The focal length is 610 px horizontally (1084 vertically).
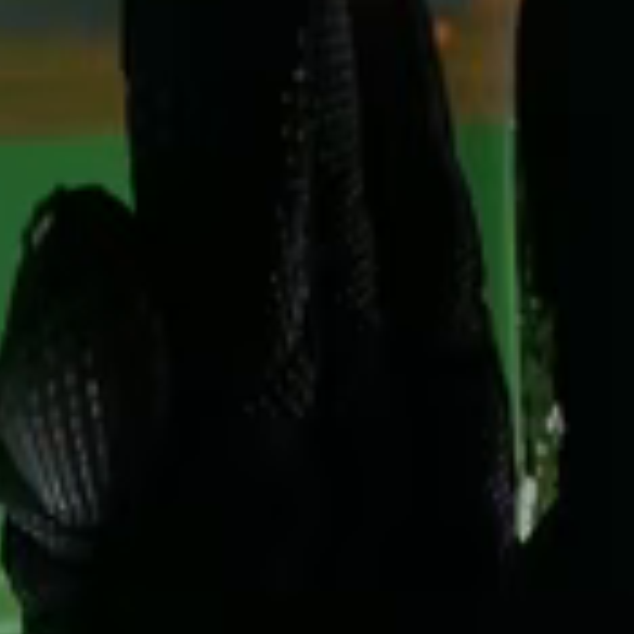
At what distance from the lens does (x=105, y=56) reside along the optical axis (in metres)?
0.325

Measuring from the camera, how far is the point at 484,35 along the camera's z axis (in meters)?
0.386

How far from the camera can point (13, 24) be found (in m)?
0.289

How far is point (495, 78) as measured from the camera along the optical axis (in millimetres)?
456

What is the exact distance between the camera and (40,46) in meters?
0.307

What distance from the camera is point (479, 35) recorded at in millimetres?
385

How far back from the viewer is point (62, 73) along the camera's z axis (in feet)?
1.090
